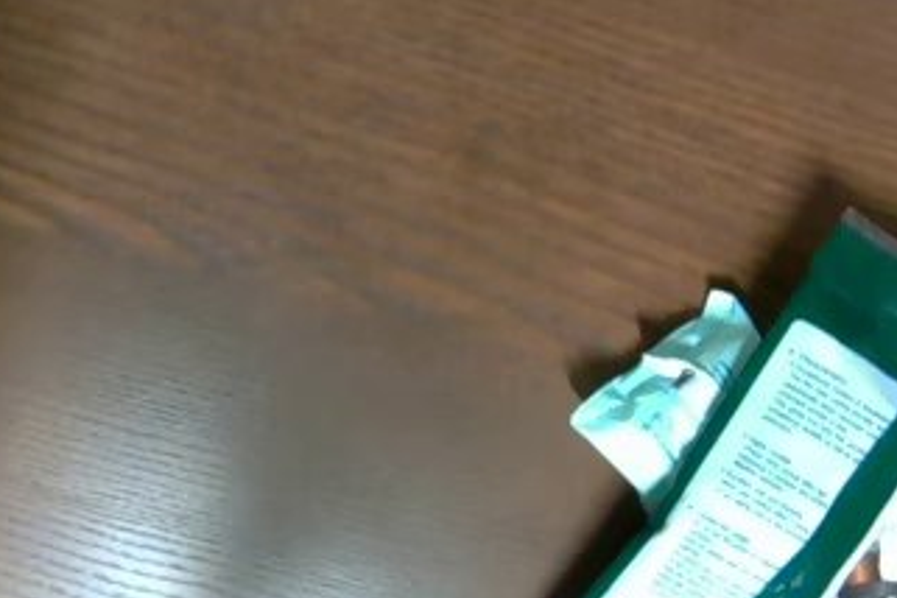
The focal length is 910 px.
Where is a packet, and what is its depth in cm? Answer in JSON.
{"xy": [641, 420], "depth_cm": 35.9}
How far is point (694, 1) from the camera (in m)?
0.358
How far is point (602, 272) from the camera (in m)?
0.374
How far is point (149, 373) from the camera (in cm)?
37.7
